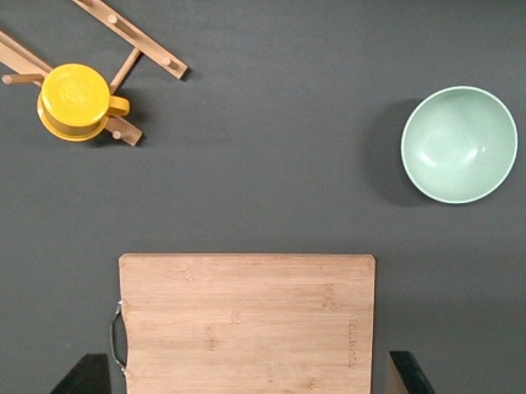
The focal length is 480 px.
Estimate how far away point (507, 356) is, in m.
0.644
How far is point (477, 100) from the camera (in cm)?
55.9
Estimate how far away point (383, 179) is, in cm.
60.8
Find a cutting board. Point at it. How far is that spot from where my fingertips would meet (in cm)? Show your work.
Where the fingertips would meet: pixel (250, 382), depth ≈ 16.4 cm
Cutting board: pixel (242, 339), depth ≈ 62.9 cm
Forward = object depth - fingertip depth = 62.9 - 16.4 = 46.5 cm
Right of the fingertips ≈ -3.9 cm
Down from the fingertips ≈ 11.8 cm
Total distance = sqrt(forward^2 + right^2 + down^2) = sqrt(46.5^2 + (-3.9)^2 + 11.8^2) = 48.1 cm
